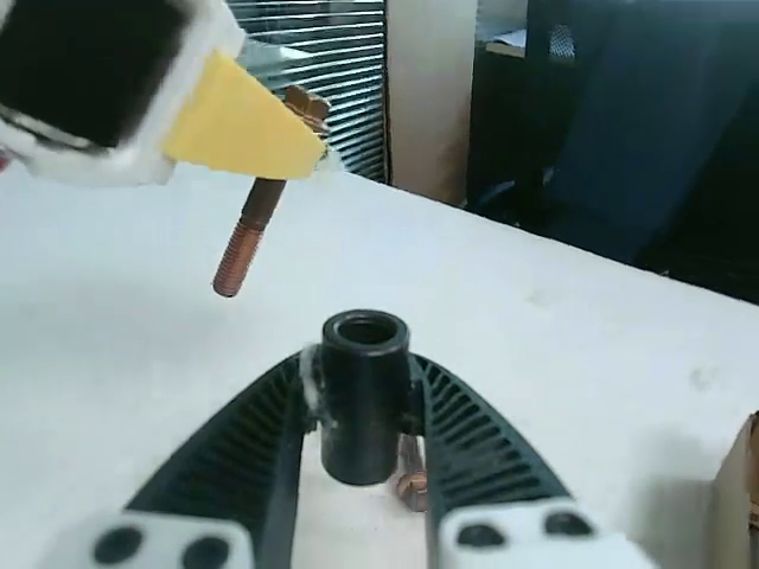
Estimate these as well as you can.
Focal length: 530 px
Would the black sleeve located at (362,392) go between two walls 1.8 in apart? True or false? True.
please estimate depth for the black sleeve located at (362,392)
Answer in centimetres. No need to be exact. About 11 cm.
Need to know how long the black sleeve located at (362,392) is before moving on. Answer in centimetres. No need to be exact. It measures roughly 4 cm.
